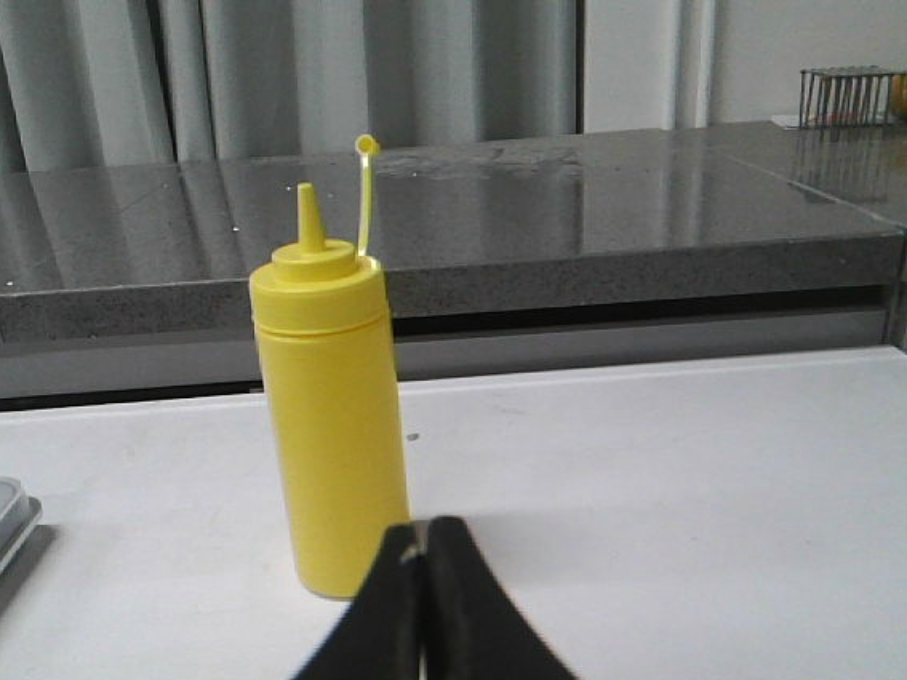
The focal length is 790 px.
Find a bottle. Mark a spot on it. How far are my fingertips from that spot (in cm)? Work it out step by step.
Where the fingertips would meet: pixel (443, 581), depth: about 11.7 cm
Bottle: pixel (323, 332), depth: about 33.5 cm
Ahead = object depth - fingertip depth = 33.5 - 11.7 = 21.8 cm
Right of the fingertips: about -4.5 cm
Down from the fingertips: about -4.6 cm
Total distance = sqrt(ahead^2 + right^2 + down^2) = sqrt(21.8^2 + (-4.5)^2 + (-4.6)^2) = 22.7 cm
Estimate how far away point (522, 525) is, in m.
0.44
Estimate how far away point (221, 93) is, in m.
1.08
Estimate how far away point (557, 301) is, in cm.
58.8
